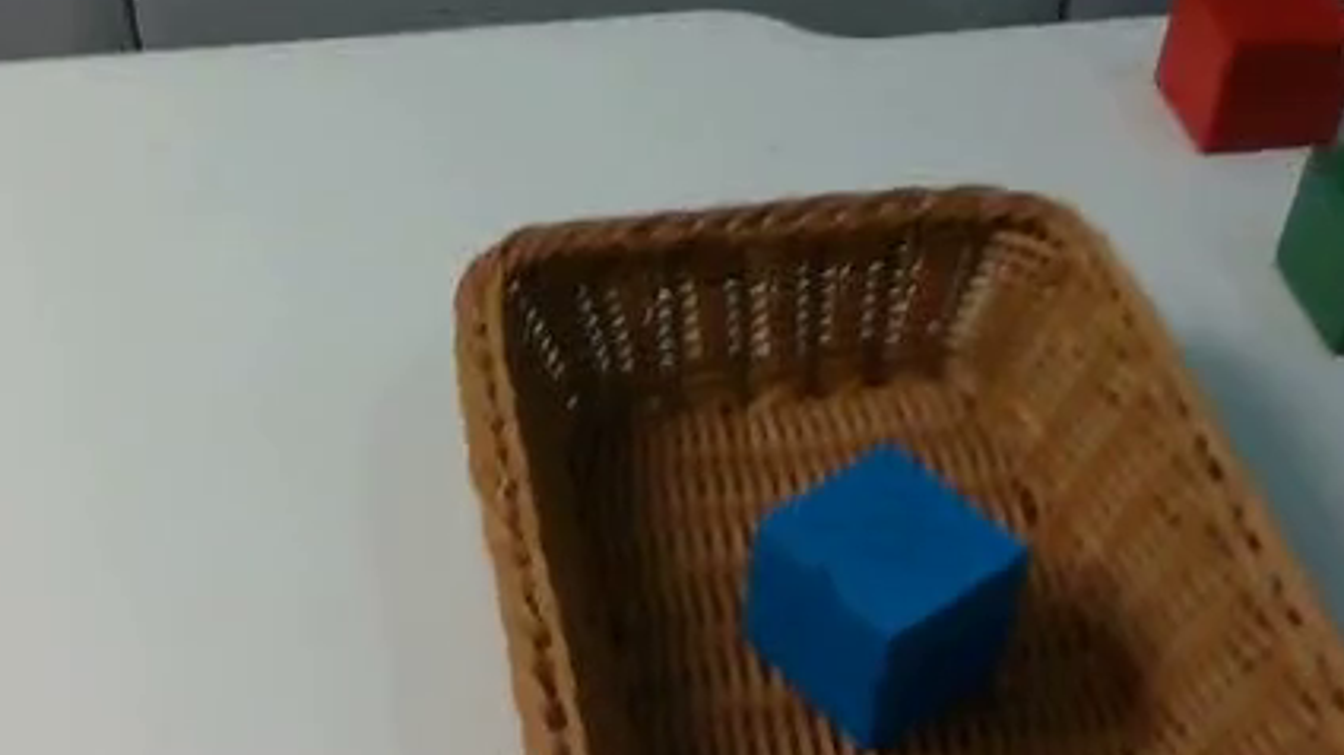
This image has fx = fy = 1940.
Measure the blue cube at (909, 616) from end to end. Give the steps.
Physical size ≈ 7.7 cm
Edge pixels: (782, 504), (986, 684)
Size in pixels = √((986 − 782)² + (684 − 504)²) = 272 px
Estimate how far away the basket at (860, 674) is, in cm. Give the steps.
Physical size ≈ 19.7 cm
Edge pixels: (520, 710), (1327, 625)
Size in pixels = √((1327 − 520)² + (710 − 625)²) = 811 px
Depth = focal length × physical size / size in pixels = 1940 × 19.7 / 811 = 47.1 cm
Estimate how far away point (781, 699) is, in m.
0.533
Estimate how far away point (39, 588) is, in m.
0.589
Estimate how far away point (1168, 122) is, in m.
0.728
